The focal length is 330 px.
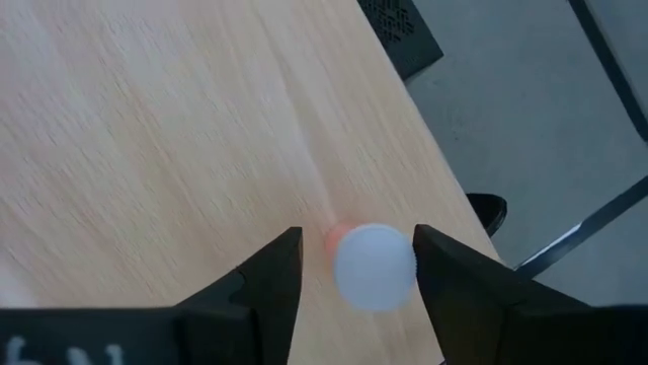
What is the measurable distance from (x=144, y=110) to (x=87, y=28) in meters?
0.045

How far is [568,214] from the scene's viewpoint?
1.143 metres

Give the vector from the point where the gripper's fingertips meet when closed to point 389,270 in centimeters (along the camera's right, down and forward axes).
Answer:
(0.8, 0.6, -1.1)

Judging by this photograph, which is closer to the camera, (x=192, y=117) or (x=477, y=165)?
(x=192, y=117)

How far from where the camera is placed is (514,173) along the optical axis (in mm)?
1116

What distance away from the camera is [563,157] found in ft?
3.774

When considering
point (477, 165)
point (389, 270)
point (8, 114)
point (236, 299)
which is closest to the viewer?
point (236, 299)

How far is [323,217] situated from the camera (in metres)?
0.160

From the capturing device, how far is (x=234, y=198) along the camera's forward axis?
0.154m

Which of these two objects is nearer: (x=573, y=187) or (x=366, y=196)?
(x=366, y=196)

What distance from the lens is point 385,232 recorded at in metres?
0.100

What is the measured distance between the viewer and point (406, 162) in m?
0.168

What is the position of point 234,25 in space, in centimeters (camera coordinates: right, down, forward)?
(-4.5, -7.9, 15.9)

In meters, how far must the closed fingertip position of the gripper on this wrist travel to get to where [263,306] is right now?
0.051

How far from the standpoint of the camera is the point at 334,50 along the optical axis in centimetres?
16.5

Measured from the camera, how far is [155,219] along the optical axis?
149 mm

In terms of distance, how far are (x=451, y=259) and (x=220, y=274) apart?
0.361 feet

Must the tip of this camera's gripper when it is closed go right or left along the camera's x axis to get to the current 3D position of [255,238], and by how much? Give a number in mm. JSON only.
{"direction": "left", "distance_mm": 44}

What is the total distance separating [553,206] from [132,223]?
4.336 feet

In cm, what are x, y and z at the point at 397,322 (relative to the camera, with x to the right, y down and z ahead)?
(3.5, 6.7, 16.3)

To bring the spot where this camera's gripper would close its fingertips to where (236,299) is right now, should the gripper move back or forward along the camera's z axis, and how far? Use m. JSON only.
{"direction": "back", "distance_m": 0.048}

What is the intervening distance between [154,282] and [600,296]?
1487 millimetres

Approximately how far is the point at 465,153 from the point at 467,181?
95 mm

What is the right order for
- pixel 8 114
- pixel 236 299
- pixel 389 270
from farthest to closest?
pixel 8 114 → pixel 389 270 → pixel 236 299

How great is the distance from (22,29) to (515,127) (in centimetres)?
126.4

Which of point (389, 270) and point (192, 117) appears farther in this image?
point (192, 117)

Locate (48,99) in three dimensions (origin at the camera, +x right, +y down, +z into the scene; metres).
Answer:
(-0.125, -0.039, 0.145)
